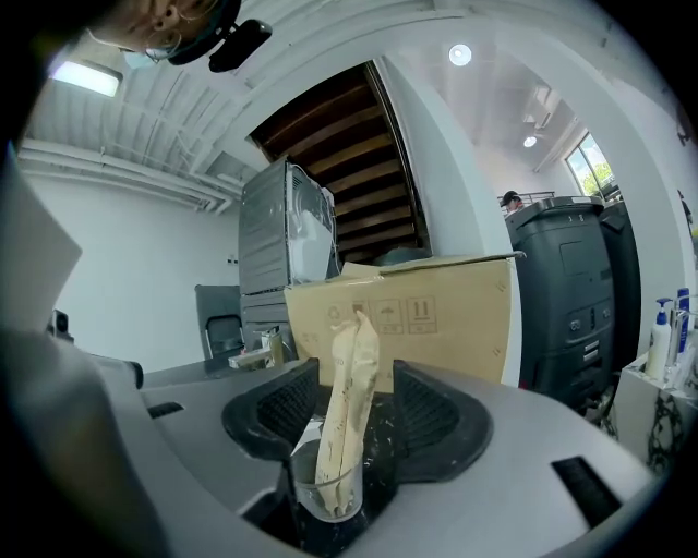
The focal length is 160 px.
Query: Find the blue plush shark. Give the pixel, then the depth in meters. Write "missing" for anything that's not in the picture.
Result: missing
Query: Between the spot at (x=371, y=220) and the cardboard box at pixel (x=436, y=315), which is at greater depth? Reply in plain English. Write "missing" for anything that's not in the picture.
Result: From the camera's viewpoint, the farther of the spot at (x=371, y=220) and the cardboard box at pixel (x=436, y=315) is the spot at (x=371, y=220).
